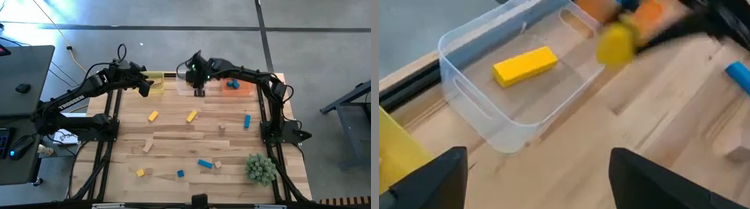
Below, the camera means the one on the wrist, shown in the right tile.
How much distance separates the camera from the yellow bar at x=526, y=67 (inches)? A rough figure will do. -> Around 18 inches
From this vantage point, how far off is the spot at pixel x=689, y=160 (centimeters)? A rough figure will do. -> Around 48 centimeters
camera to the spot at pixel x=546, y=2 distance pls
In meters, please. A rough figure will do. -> Around 0.49 meters
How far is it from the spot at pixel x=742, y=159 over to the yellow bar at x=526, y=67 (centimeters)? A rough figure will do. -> Around 32 centimeters
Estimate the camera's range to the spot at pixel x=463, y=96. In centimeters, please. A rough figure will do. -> Around 37 centimeters
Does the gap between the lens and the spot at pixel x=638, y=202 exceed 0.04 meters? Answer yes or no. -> Yes
